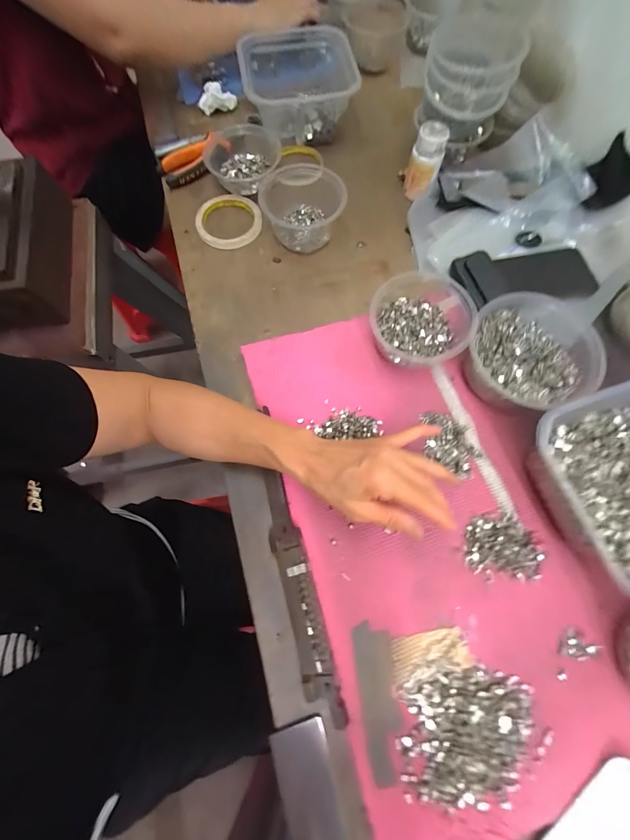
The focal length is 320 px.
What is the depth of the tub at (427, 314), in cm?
38.1
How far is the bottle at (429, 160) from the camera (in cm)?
46.0
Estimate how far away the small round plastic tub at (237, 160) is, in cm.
49.2
